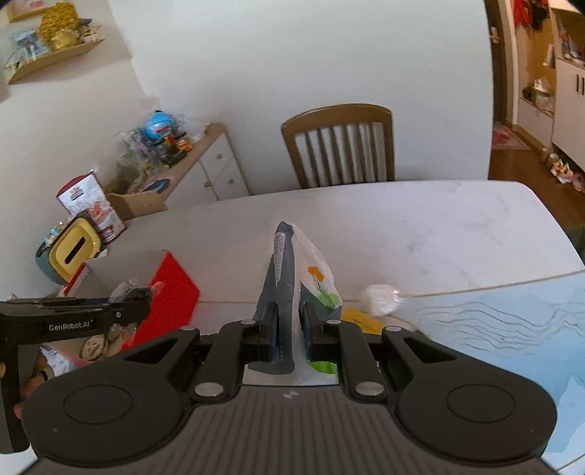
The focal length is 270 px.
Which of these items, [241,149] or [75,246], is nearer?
[75,246]

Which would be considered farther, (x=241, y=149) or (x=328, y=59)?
(x=241, y=149)

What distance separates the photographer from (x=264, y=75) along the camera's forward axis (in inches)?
38.54

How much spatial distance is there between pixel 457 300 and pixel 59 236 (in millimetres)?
861

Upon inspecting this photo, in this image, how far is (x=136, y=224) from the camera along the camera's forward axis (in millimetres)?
739

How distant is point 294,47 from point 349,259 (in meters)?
0.92

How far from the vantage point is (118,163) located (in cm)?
85.2

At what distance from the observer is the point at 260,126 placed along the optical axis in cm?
114.6

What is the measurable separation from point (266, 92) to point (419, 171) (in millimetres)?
785

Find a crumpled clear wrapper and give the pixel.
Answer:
[380,303]

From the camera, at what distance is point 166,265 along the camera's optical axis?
37.6cm

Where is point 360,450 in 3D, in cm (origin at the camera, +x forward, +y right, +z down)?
(3.7, 1.3, 3.7)

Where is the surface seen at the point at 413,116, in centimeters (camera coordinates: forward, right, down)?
(99.6, 53.2, -54.3)

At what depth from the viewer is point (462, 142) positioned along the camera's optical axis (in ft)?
3.33

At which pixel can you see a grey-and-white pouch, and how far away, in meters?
(293,278), 0.123 meters

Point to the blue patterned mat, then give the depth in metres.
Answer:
(512, 329), 0.252 metres

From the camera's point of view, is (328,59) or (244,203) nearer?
(244,203)

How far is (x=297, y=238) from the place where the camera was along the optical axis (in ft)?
0.43

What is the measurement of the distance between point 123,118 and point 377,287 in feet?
3.94

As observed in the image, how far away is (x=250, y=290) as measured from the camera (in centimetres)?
43.6
